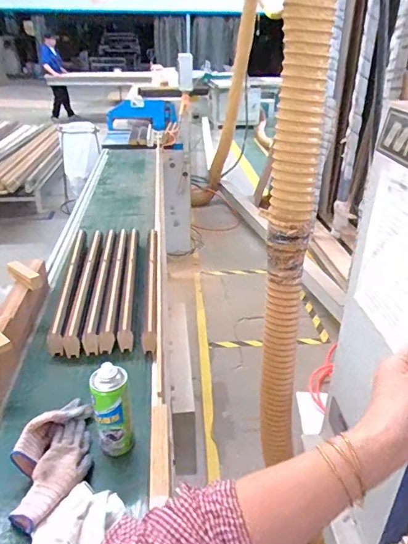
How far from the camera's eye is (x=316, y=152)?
112.1 centimetres

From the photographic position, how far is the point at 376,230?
2.653 feet

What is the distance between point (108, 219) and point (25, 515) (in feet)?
4.137

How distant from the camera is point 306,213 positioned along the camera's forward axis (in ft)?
3.876

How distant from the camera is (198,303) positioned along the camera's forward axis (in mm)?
2767

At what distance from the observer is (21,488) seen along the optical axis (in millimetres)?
734

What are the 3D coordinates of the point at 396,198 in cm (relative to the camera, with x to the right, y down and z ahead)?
(32.8, -12.4, 73.9)

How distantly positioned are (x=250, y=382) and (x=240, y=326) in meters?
0.500

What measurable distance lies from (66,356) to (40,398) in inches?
5.02

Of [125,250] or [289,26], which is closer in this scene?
[289,26]

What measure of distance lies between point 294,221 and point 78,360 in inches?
26.16

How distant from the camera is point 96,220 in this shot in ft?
5.759

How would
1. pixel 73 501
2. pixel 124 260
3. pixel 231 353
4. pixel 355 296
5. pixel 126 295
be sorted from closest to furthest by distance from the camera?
1. pixel 73 501
2. pixel 355 296
3. pixel 126 295
4. pixel 124 260
5. pixel 231 353

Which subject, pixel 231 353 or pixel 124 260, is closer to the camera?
pixel 124 260

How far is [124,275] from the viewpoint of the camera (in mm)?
1299

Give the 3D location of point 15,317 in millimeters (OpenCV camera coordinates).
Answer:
(-436, 106, 1006)

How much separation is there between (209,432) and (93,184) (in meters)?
1.316

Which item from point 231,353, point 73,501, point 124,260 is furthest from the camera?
point 231,353

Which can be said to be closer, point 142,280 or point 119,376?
point 119,376

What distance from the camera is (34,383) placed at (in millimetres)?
977

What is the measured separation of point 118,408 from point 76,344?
32.8 cm

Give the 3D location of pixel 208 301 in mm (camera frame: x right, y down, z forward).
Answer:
(30, 188, 2788)

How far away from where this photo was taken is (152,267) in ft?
4.201
